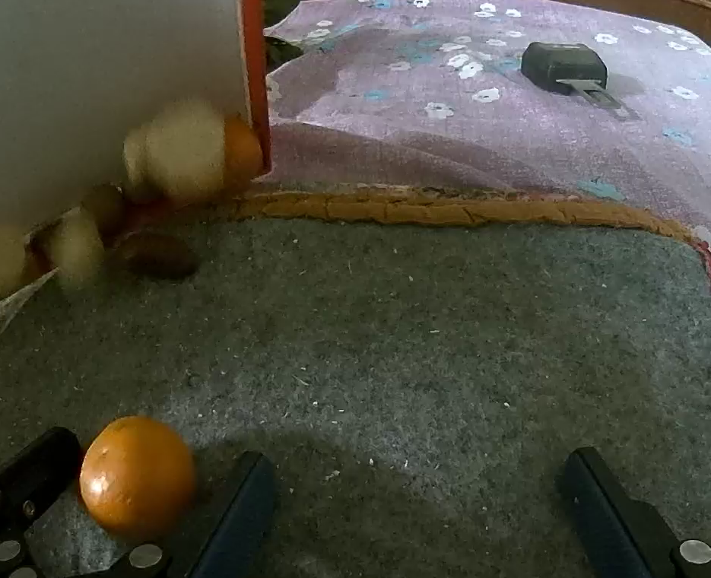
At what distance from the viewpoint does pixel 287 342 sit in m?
0.150

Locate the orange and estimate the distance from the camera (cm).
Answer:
[138,487], 9.7 cm

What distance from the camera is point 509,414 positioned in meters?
0.121

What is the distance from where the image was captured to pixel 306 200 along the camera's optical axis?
0.631 feet

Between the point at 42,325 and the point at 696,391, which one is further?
the point at 42,325

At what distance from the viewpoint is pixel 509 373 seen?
0.427 ft

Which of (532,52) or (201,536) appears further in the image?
(532,52)

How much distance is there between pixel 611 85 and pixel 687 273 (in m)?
0.215

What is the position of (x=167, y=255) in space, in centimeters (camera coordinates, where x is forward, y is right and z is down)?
(17.6, -7.5, -1.4)

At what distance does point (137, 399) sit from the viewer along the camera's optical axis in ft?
0.467

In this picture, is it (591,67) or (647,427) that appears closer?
(647,427)

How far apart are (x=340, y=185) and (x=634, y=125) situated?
0.186m

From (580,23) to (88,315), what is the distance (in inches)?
19.68

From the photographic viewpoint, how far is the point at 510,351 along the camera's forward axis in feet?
0.442

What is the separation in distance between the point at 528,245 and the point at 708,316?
0.070 meters

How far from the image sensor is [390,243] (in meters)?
0.172

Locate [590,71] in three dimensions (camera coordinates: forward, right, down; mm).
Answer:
(261, 150, -150)

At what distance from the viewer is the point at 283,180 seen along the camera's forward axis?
21.0 cm

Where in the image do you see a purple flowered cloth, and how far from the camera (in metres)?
(560,118), 0.245 metres
